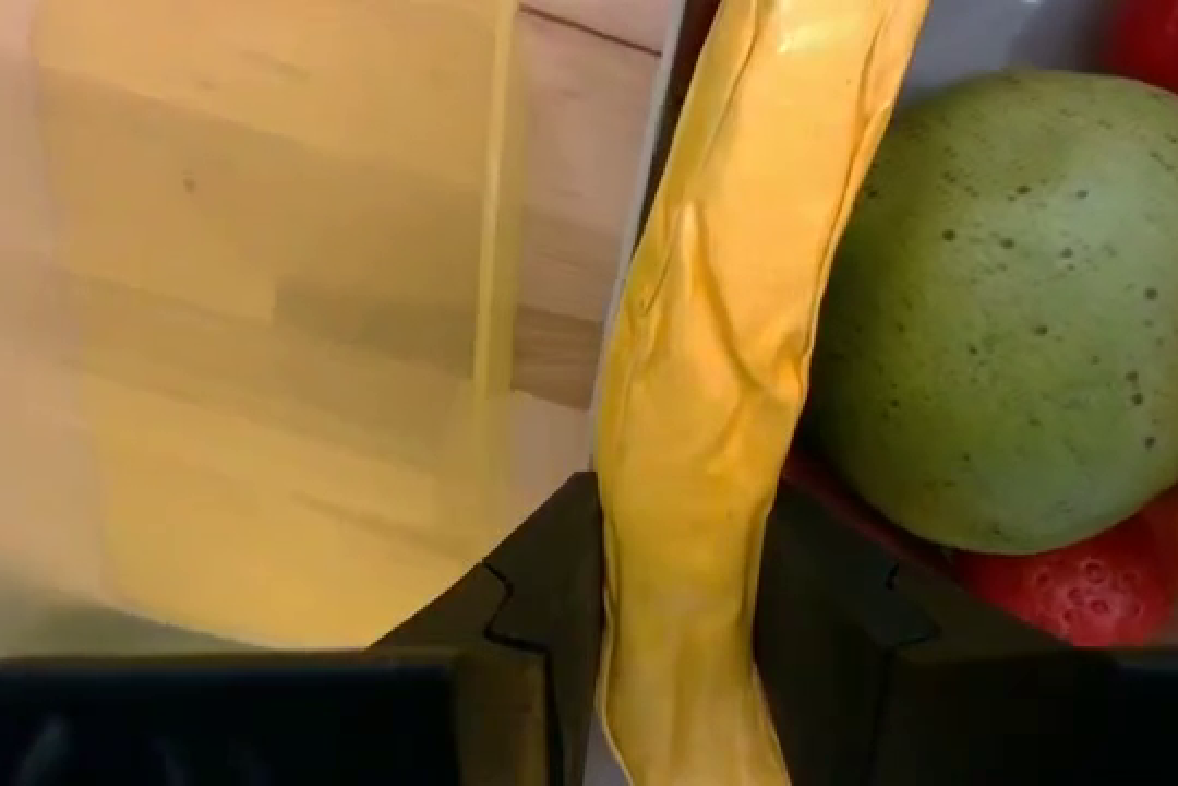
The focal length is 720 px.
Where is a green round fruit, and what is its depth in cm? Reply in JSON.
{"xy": [1024, 295], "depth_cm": 9.1}
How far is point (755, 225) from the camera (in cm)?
8.3
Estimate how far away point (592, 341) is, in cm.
16.9
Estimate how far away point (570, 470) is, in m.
0.180
